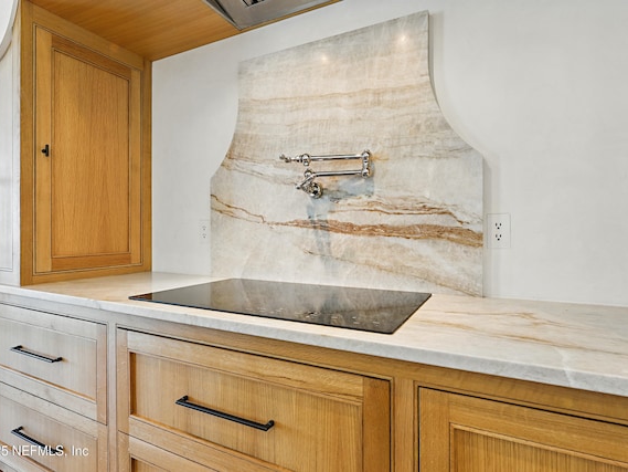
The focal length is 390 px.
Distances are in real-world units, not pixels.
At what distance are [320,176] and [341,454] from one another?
0.96 meters

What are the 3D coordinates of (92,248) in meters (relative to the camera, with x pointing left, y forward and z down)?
(1.00, 1.80, 0.05)

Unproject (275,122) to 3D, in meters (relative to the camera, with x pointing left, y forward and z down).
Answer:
(0.16, 1.63, -0.47)

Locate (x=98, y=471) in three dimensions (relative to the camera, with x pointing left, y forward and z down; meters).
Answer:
(0.68, 1.26, 0.74)

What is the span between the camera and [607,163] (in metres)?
1.11

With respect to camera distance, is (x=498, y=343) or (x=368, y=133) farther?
(x=368, y=133)

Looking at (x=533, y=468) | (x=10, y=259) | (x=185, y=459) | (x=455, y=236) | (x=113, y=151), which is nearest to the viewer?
(x=533, y=468)

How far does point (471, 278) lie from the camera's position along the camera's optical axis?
126 cm

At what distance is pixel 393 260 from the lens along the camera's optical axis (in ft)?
4.55

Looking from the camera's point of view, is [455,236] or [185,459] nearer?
[185,459]

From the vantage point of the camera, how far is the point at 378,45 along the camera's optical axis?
1.41 metres

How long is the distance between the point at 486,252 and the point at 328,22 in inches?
41.0

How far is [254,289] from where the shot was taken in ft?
4.70

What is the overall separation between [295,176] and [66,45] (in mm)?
1118

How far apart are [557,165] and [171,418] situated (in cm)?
133

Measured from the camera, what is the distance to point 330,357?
0.86 meters

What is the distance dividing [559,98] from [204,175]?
1.43m

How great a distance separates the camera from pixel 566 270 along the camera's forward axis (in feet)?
3.81

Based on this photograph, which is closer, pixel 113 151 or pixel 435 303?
pixel 435 303

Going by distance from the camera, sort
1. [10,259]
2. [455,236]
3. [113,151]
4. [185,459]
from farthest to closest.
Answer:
[113,151] → [10,259] → [455,236] → [185,459]

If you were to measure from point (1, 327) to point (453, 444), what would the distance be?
170 cm

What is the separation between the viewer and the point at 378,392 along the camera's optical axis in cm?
80

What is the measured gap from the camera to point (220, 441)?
1.02 m
